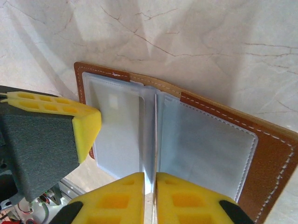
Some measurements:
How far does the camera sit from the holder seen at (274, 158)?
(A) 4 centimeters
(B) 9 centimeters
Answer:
B
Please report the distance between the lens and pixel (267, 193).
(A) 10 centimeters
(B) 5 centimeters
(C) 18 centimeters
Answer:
A
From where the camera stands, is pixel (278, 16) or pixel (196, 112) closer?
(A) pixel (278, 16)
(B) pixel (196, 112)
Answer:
A
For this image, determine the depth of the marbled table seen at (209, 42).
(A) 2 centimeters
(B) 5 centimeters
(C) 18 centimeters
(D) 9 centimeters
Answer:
D
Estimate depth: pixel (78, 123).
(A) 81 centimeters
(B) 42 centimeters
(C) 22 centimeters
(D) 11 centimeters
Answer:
D
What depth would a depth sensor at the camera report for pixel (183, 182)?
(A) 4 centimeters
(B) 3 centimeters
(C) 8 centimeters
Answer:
C
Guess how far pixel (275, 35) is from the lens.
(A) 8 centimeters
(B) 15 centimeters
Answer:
A
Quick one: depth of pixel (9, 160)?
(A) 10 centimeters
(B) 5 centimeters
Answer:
A
